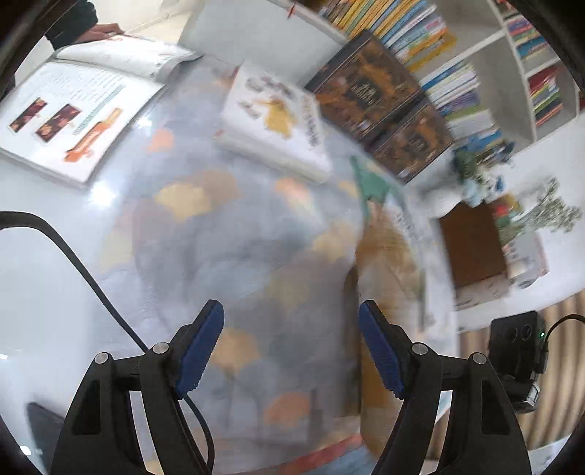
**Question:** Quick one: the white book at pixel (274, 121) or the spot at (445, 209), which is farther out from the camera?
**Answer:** spot at (445, 209)

